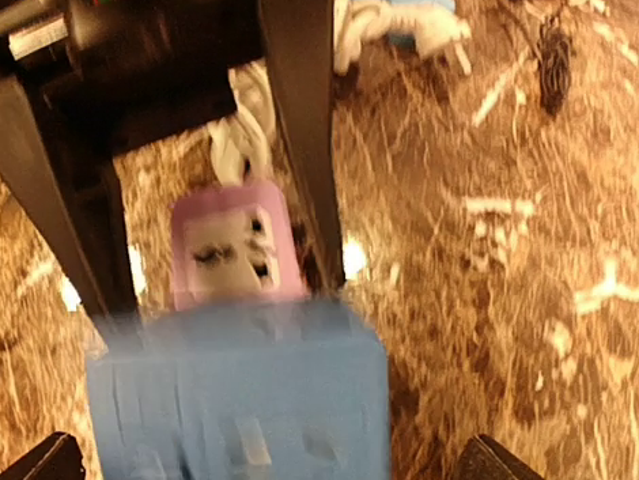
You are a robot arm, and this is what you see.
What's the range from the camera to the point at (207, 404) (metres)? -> 0.080m.
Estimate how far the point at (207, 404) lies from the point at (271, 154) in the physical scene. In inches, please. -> 6.7in.
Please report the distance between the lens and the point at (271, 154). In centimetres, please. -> 23.3cm.
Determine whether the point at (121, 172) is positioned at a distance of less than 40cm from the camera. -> Yes.
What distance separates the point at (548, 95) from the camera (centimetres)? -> 23.9cm.
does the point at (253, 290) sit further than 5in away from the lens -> Yes.
